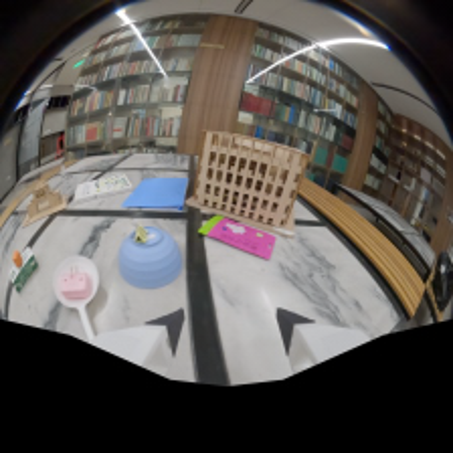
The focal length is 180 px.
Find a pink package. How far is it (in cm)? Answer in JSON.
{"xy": [243, 237], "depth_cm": 49.9}
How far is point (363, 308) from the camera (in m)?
0.315
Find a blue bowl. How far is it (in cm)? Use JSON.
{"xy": [150, 259], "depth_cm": 29.5}
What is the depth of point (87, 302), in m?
0.214
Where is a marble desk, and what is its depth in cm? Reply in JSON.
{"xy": [314, 284], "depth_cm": 38.7}
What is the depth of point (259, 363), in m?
0.213
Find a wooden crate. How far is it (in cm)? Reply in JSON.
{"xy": [249, 178], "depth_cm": 57.3}
